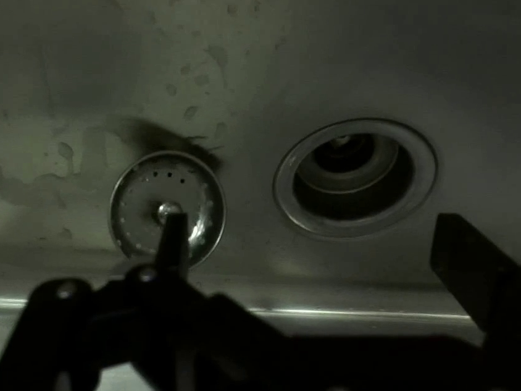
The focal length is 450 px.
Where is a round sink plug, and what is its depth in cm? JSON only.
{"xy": [169, 184], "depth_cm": 32.1}
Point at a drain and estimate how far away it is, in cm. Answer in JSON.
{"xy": [356, 172], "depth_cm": 34.1}
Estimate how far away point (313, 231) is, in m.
0.367
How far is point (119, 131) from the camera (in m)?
0.301
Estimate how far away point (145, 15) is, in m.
0.250
